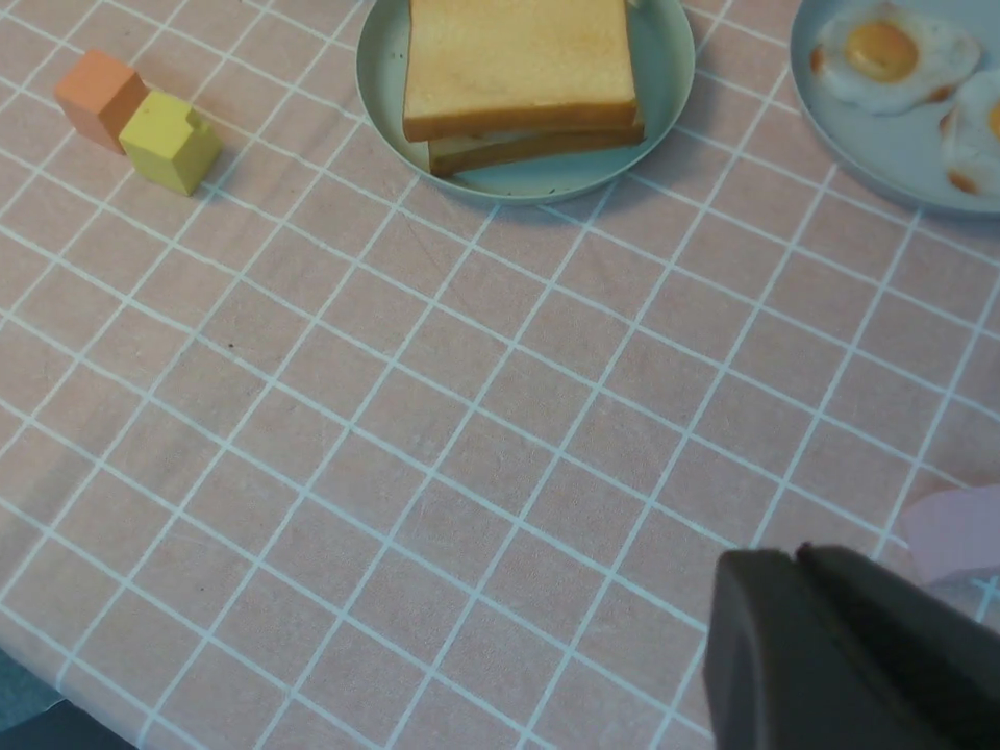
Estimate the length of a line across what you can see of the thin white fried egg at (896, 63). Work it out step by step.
Actual span ≈ 7.9 cm
Edge pixels: (818, 37), (958, 84)
Span in pixels = sqrt((958 - 818)^2 + (84 - 37)^2) = 148 px
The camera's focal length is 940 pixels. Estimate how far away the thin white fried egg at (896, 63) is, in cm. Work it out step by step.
Distance from the camera = focal length * actual span / span in pixels = 940 * 7.9 / 148 = 50.2 cm
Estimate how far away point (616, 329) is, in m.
0.485
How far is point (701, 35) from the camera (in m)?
0.556
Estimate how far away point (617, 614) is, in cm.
43.1
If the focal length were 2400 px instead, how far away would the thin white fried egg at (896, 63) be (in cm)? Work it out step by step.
Distance from the camera = focal length * actual span / span in pixels = 2400 * 7.9 / 148 = 128.1 cm
